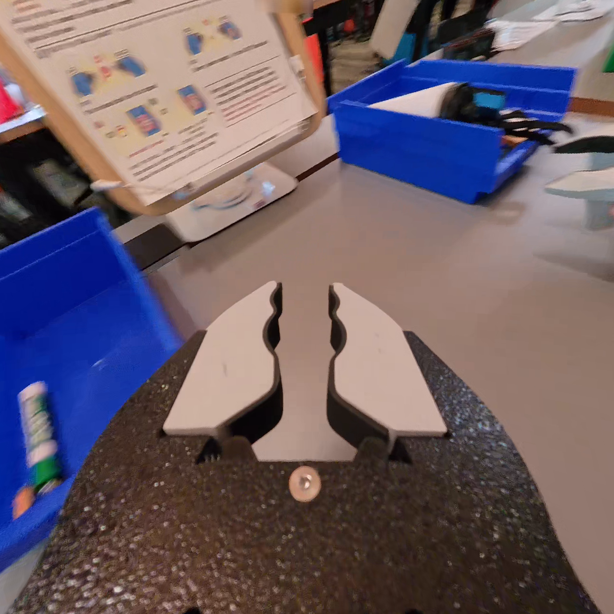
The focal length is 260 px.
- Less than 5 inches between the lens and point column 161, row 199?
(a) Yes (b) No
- b
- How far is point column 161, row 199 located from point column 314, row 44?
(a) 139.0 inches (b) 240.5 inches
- a
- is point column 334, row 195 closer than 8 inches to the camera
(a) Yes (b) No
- b
